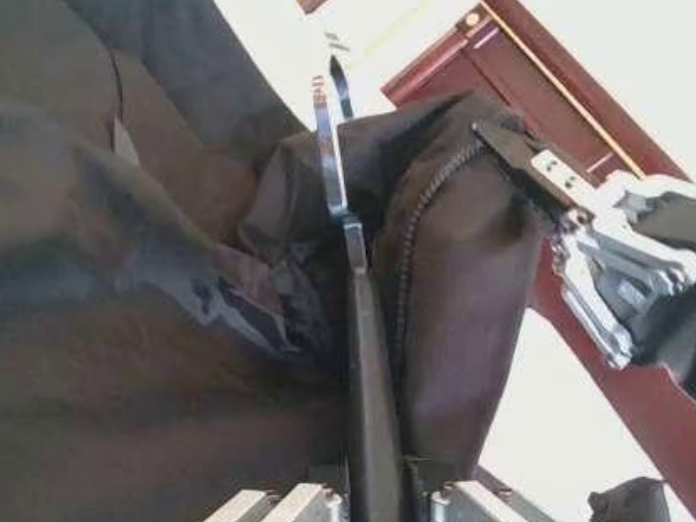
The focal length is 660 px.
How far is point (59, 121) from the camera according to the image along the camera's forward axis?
0.254 meters

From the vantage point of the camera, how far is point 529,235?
10.82 inches

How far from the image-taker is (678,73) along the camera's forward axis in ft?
6.477

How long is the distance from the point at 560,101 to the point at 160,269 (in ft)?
6.490

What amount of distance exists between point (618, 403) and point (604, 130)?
79.5cm

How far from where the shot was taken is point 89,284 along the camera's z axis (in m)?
0.251

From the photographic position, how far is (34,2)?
287 millimetres

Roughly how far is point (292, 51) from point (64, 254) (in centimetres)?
105.5

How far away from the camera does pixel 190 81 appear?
1.231 feet

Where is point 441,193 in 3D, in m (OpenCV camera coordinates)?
(0.040, -0.028, 0.287)

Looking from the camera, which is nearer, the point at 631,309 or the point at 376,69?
the point at 631,309

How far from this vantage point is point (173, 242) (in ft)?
0.936

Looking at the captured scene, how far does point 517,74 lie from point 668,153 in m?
0.531

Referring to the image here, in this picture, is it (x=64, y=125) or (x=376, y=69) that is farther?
(x=376, y=69)

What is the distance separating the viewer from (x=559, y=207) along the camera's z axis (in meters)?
0.266

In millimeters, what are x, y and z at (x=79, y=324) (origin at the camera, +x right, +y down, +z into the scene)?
(-99, 24, 242)

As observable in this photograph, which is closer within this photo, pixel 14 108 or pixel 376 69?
pixel 14 108

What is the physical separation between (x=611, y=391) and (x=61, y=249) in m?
1.719

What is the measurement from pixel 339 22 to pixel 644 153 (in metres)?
1.168

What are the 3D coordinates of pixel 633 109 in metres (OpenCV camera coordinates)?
(0.840, -0.441, 2.002)

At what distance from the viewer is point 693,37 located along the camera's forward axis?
1.987m
